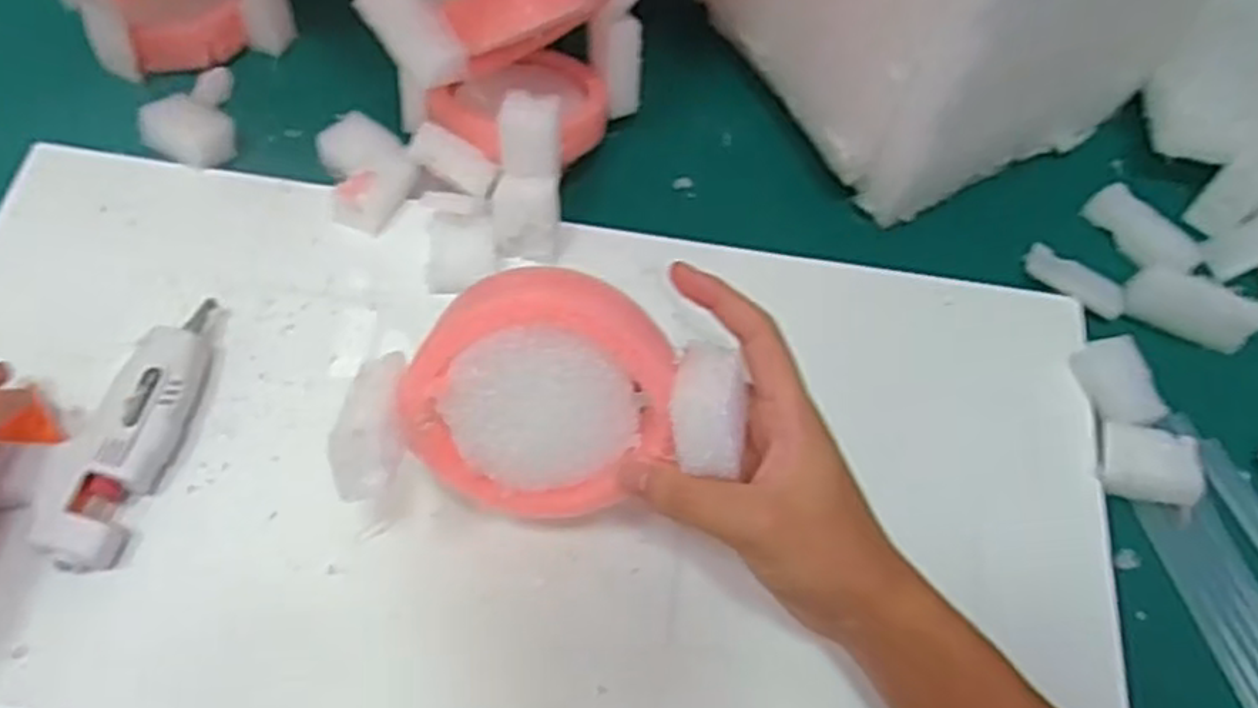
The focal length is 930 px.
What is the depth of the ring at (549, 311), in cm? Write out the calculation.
Edges: (397, 391), (672, 391)
Actual span ≈ 11.1 cm
Apparent span = 672 - 397 = 275 px
Depth = focal length * actual span / apparent span = 930 * 11.1 / 275 = 37.5 cm
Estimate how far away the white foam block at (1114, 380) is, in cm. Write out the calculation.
Edges: (1094, 340), (1145, 427)
Actual span ≈ 5.3 cm
Apparent span = sqrt((1145 - 1094)^2 + (427 - 340)^2) = 101 px
Depth = focal length * actual span / apparent span = 930 * 5.3 / 101 = 48.8 cm
